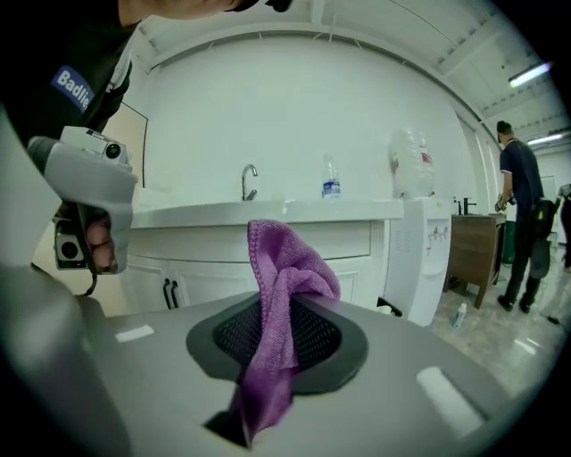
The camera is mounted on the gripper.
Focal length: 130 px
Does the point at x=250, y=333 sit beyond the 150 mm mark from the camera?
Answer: No
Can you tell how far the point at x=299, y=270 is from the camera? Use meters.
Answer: 0.103 m
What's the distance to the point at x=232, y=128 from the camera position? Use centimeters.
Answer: 74.9 cm
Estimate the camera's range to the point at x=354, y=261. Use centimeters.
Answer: 32.7 cm
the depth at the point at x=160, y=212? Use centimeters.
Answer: 27.4 cm
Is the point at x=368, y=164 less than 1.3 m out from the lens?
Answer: Yes
